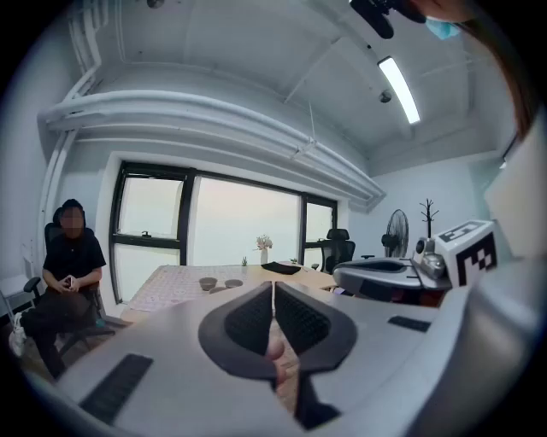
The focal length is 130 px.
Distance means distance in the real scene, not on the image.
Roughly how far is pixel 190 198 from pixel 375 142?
4.011 metres

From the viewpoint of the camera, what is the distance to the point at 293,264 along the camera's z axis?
52.46 inches

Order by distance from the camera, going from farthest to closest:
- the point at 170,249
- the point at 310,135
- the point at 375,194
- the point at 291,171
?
the point at 375,194 > the point at 310,135 > the point at 291,171 > the point at 170,249

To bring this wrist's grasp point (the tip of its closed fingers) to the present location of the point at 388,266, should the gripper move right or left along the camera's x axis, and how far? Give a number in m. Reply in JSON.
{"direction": "right", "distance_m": 0.153}

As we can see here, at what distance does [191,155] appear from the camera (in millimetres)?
1136

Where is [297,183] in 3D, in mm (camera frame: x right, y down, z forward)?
(344, -493, 1787)

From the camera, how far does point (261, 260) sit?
4.274 feet

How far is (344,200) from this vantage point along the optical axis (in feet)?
7.828

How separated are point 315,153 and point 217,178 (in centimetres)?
129.0

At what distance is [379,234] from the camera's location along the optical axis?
2.505 metres

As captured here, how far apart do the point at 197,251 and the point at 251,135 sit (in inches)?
57.10

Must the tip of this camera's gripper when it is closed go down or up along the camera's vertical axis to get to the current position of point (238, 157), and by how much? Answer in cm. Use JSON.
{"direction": "up", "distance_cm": 76.2}

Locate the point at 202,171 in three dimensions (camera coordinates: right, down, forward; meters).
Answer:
(-0.883, -0.593, 1.444)

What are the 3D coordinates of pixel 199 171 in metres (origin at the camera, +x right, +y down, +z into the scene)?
(-0.920, -0.578, 1.424)

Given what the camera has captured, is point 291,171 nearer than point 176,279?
No

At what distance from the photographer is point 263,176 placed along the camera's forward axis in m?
1.574

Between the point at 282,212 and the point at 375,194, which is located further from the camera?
the point at 375,194

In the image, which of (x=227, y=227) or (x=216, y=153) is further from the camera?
(x=227, y=227)

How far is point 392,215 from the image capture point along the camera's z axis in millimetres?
2277

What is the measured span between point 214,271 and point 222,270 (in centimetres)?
8.0

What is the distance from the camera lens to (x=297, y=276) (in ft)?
3.403

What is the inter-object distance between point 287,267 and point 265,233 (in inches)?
28.40

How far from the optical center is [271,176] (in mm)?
1570

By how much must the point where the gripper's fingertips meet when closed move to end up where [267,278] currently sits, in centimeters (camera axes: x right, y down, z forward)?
(-5.4, 42.4, 85.3)

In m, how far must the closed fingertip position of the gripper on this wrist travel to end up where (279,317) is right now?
0.036

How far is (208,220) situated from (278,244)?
3.440ft

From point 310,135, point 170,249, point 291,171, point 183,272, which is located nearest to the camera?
point 183,272
